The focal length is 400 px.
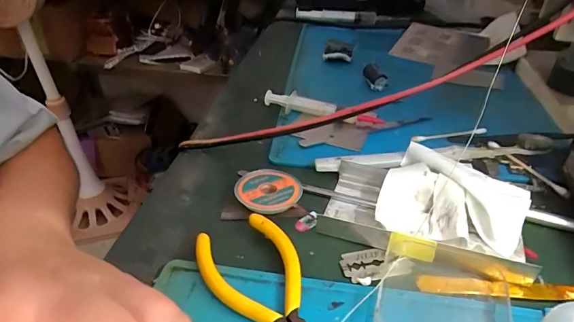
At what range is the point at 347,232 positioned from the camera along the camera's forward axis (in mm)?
251

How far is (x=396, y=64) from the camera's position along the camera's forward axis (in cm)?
46.4

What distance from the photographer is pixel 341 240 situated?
0.838 ft

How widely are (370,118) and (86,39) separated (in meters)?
0.991

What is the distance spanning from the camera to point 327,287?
22.3cm

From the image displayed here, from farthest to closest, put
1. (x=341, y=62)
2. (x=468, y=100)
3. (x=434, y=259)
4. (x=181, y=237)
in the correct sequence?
(x=341, y=62), (x=468, y=100), (x=181, y=237), (x=434, y=259)

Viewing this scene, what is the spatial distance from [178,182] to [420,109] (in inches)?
8.60

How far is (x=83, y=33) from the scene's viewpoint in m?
1.075

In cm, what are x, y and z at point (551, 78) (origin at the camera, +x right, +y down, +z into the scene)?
(24.2, -7.6, 36.9)

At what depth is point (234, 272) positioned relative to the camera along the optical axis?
0.231 meters

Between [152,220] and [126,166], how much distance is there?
117.5 cm

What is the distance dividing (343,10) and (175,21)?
0.777 metres

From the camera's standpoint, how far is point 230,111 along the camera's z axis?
38.4cm

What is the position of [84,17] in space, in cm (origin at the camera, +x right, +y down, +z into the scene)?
(-52.7, -37.5, 105.0)

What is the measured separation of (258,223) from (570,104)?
0.296 meters

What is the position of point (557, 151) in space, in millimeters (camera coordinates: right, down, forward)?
(201, -7, 301)

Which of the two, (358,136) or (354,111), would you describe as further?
(358,136)

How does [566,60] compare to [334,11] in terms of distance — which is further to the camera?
[334,11]

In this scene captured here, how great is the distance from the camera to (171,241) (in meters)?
0.258

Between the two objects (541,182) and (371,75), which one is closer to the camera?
(541,182)

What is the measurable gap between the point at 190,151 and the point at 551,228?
26.6cm

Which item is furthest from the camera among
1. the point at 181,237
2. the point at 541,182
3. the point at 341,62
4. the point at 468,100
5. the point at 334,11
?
the point at 334,11

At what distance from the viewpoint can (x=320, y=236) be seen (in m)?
0.260
